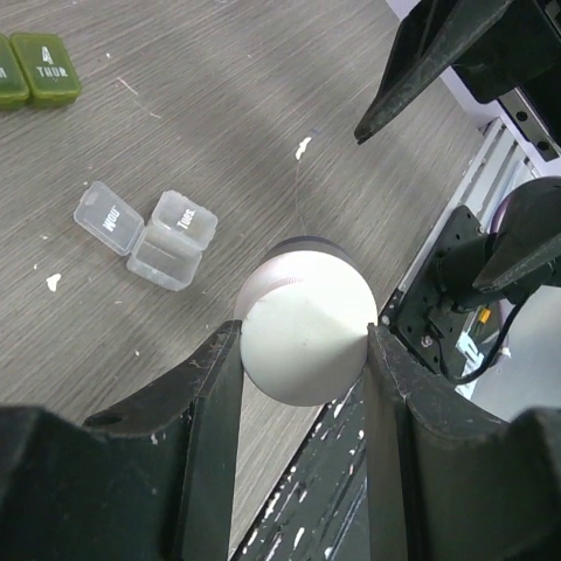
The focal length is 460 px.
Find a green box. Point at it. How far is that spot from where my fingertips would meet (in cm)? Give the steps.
Where the fingertips would meet: at (299, 334), depth ≈ 14.9 cm
Green box: at (53, 81), depth ≈ 26.8 cm
Forward = object depth − fingertip depth = 26.8 − 14.9 = 11.9 cm
Right of the fingertips ≈ -14.8 cm
Down from the fingertips ≈ -13.6 cm
Distance = √(forward² + right² + down²) = √(11.9² + (-14.8)² + (-13.6)²) = 23.4 cm
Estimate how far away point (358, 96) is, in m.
0.471
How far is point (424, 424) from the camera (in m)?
0.069
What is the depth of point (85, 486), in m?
0.043
